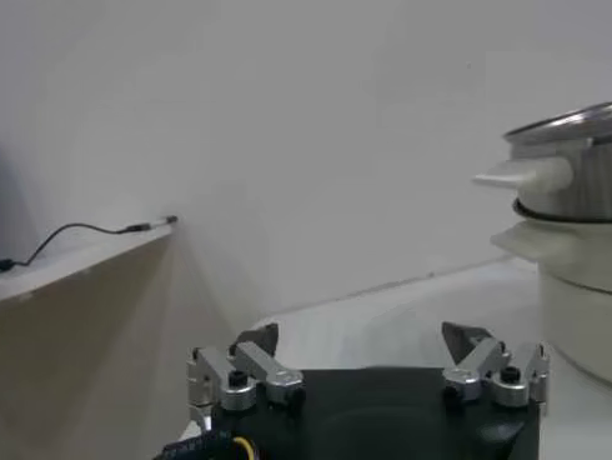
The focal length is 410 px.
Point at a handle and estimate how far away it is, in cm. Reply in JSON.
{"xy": [540, 174], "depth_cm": 30.9}
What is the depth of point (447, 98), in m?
0.659
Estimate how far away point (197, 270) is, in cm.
76.3
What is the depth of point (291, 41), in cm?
66.4
